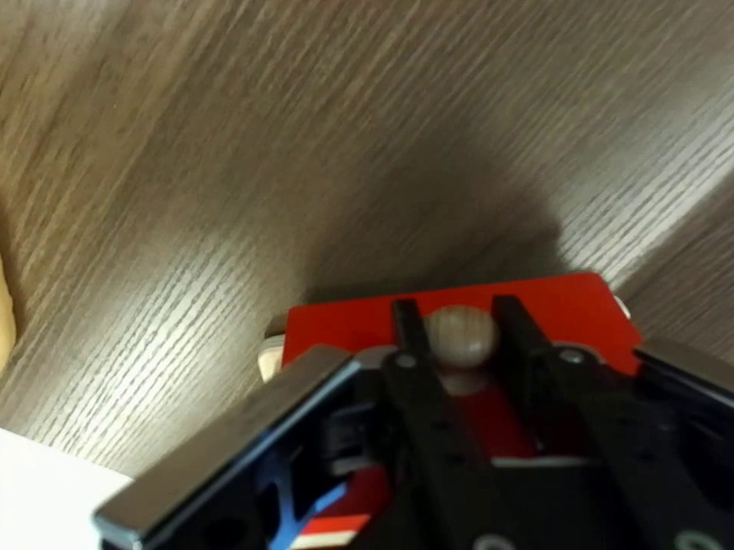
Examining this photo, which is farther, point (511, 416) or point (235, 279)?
point (235, 279)

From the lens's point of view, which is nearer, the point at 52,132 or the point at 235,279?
the point at 52,132

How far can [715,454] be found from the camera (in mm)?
106

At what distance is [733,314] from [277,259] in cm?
18.9

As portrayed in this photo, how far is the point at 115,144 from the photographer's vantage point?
195 mm

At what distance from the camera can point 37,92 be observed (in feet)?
0.61

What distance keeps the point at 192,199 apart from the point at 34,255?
69 mm

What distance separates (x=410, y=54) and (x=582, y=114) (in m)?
0.06

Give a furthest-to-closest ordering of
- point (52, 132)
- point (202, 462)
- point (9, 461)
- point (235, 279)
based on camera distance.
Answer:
point (9, 461) → point (235, 279) → point (52, 132) → point (202, 462)

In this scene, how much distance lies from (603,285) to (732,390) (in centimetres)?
8.5

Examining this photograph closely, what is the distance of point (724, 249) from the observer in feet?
0.71

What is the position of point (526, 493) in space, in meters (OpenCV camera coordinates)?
(0.025, 0.035, 0.088)

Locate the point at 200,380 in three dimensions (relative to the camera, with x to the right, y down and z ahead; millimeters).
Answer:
(-74, 47, 251)

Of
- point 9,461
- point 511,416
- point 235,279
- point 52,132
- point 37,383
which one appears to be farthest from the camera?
point 9,461

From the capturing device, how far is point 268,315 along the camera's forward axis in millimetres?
232

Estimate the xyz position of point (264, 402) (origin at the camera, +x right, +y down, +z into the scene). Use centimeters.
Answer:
(-2.0, 2.5, 10.9)

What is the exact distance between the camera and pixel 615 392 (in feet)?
0.37

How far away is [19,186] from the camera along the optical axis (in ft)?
0.66

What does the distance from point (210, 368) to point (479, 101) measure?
15.7 cm

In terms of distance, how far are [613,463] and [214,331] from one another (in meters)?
0.18

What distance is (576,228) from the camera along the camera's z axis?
212mm

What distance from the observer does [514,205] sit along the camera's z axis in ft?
0.68

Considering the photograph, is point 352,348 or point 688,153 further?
point 688,153
